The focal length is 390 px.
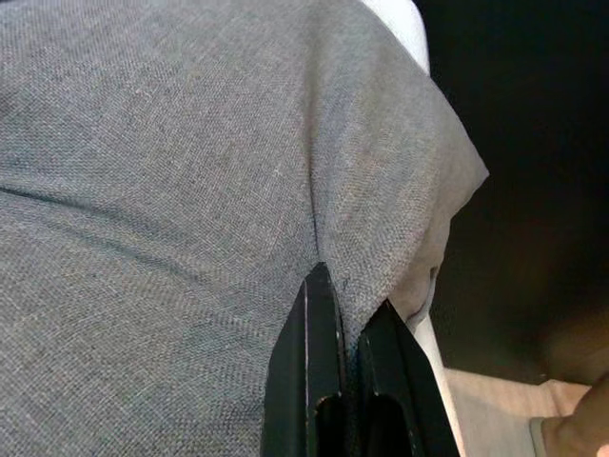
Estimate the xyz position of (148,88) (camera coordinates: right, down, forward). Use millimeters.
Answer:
(-51, -44, 126)

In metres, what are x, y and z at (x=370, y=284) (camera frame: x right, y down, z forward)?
(0.015, 0.014, 0.089)

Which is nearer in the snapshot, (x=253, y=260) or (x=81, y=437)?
(x=81, y=437)

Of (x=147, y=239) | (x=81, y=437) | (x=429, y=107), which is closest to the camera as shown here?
(x=81, y=437)

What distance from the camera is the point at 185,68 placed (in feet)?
0.436

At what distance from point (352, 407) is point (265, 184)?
0.073 metres

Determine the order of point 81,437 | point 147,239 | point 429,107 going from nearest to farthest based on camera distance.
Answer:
point 81,437, point 147,239, point 429,107

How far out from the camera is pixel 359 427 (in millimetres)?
73

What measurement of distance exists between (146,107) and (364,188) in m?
0.074

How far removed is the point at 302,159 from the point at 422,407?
0.086m

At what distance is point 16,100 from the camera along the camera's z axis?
116mm

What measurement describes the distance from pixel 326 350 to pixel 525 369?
1017 mm

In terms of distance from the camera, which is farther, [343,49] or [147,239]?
[343,49]

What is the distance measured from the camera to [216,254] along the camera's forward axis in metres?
0.113

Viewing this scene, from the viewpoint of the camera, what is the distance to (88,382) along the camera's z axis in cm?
8.6

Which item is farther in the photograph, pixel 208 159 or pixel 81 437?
pixel 208 159

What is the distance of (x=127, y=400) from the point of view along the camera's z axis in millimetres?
85

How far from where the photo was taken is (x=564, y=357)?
850mm

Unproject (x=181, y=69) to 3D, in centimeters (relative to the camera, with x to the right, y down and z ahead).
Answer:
(-4.2, -5.3, 13.2)

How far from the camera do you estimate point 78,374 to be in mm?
86

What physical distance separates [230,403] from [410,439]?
4.3 centimetres

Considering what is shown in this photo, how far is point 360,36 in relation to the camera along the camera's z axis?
0.162m
